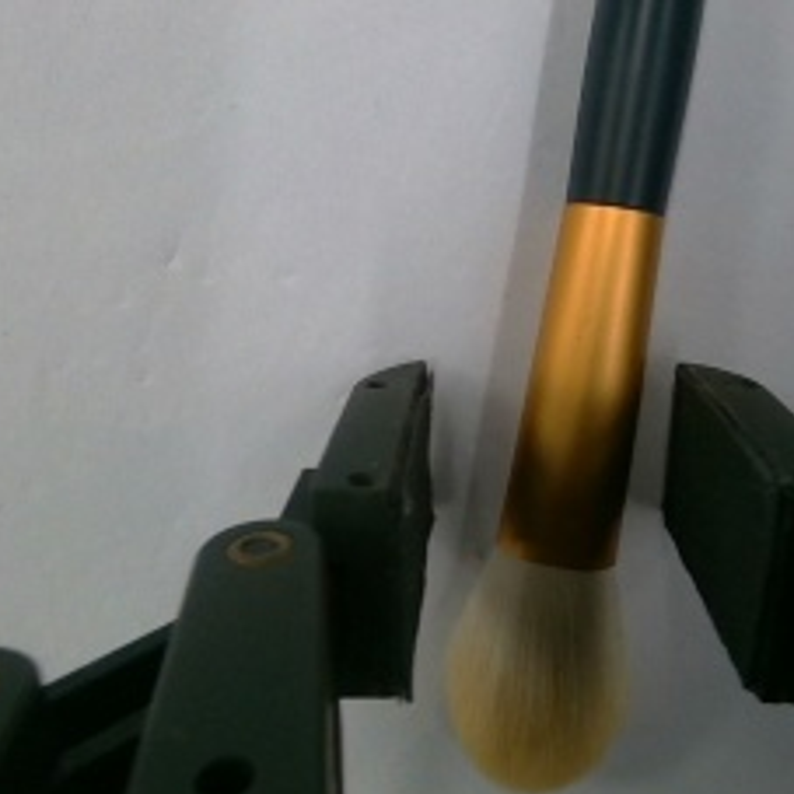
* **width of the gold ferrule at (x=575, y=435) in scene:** 1.5 centimetres
